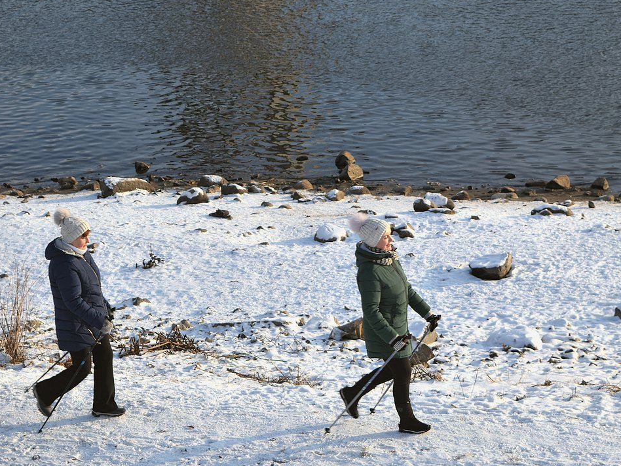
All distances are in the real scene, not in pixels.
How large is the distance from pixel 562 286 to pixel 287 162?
1133 centimetres

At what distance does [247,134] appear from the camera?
2392cm

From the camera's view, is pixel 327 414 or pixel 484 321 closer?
pixel 327 414

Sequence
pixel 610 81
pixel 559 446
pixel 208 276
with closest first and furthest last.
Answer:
1. pixel 559 446
2. pixel 208 276
3. pixel 610 81

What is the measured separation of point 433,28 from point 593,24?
252 inches

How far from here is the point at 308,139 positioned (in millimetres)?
22865

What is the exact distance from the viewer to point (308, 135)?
23.2 metres

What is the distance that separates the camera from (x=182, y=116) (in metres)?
25.7

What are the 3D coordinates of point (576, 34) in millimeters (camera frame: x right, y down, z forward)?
(10445, -7809, 30386)

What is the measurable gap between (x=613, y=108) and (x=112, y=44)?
73.3 ft

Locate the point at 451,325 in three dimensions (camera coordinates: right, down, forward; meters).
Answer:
(1.78, 1.17, 9.78)

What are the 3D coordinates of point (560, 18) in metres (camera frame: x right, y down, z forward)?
(10.53, -9.06, 32.55)

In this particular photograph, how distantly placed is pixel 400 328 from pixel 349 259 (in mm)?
5828

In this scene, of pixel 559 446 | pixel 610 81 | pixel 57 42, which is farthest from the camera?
pixel 57 42

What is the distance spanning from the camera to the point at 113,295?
1106 centimetres

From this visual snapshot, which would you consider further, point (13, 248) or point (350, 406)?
point (13, 248)

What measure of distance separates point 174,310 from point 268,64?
21765 millimetres

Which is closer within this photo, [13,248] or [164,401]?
[164,401]

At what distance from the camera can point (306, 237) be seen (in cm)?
1316

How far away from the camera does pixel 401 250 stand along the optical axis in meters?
12.6

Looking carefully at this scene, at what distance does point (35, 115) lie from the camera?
26.9 m

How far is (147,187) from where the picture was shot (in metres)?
17.4

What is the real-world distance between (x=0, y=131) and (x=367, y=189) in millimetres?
14112
